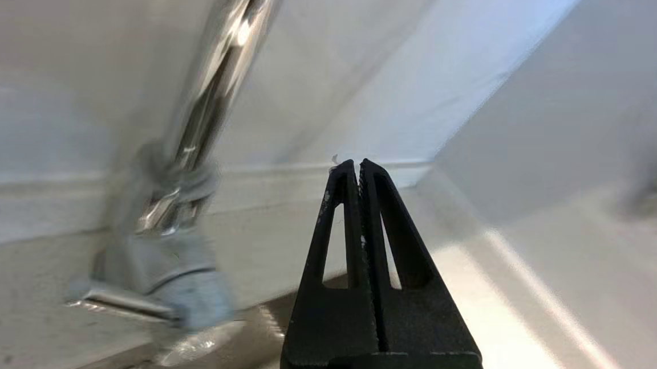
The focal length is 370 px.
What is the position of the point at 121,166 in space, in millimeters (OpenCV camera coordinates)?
(-145, -13, 261)

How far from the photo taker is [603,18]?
15.97 inches

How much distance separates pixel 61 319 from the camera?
0.239 metres

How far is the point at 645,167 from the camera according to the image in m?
0.394

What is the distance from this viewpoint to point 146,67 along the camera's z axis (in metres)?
0.221

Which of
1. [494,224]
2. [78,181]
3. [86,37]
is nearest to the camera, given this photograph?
[86,37]

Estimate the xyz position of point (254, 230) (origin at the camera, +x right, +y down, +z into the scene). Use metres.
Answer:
(-0.079, 0.049, 0.396)

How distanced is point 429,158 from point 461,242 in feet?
0.420

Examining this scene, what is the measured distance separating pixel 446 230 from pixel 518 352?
7.06 inches

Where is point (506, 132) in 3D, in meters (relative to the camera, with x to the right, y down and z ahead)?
(0.227, -0.066, 0.479)

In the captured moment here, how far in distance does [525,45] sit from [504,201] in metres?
0.191

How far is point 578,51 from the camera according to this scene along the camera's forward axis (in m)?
0.422

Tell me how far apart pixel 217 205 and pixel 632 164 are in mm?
439

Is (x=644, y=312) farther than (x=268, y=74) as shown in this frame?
Yes

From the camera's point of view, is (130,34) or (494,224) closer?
(130,34)

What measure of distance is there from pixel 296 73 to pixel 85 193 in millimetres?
180

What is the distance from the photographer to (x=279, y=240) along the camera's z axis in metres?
0.406

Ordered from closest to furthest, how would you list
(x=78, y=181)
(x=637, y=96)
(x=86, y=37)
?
(x=86, y=37) < (x=78, y=181) < (x=637, y=96)

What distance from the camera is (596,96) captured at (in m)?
0.415

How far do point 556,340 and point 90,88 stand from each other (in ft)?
1.797

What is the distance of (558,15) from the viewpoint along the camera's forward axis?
1.390 ft

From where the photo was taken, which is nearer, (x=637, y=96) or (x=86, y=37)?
(x=86, y=37)

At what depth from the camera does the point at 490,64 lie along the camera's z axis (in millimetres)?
442
